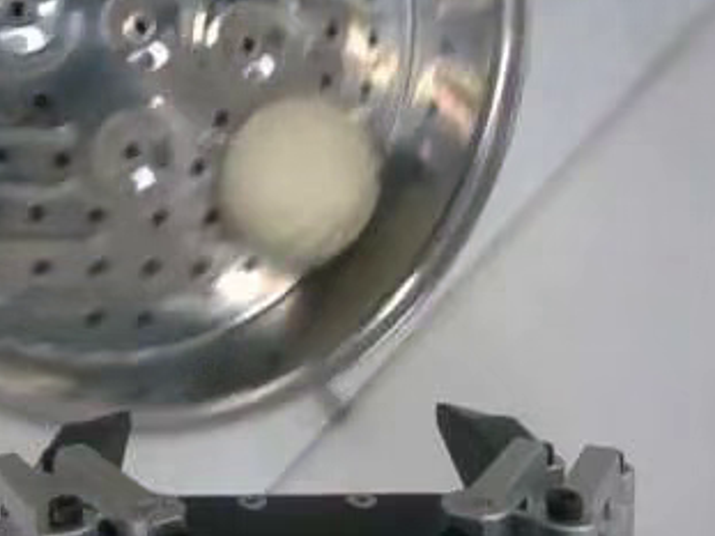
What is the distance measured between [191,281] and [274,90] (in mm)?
96

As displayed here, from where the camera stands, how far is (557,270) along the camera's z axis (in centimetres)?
62.6

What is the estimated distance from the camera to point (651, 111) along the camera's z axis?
701 mm

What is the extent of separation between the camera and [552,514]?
6.49 inches

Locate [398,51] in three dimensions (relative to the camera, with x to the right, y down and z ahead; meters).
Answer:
(0.019, -0.104, 0.368)

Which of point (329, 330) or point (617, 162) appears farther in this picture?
point (617, 162)

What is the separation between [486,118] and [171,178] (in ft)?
0.468

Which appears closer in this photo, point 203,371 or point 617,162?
point 203,371

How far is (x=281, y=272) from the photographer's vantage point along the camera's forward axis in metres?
0.357

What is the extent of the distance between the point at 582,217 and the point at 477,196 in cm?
33.1

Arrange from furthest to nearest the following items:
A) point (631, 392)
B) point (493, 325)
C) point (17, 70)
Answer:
1. point (493, 325)
2. point (631, 392)
3. point (17, 70)

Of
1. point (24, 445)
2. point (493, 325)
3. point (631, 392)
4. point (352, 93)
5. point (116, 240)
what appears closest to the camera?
point (116, 240)

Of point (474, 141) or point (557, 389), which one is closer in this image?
point (474, 141)

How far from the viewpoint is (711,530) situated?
44.5 cm

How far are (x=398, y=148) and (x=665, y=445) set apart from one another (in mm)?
262

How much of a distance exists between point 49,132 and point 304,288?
13.5 cm

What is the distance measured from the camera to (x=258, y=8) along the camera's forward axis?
1.093 ft

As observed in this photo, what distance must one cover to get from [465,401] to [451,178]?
268 millimetres

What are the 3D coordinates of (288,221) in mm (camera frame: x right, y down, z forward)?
(-31, -20, 330)

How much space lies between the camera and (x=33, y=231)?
11.82 inches

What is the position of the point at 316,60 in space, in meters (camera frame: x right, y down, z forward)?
(-0.020, -0.097, 0.354)

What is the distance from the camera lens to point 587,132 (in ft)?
2.284

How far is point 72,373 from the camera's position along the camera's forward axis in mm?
285
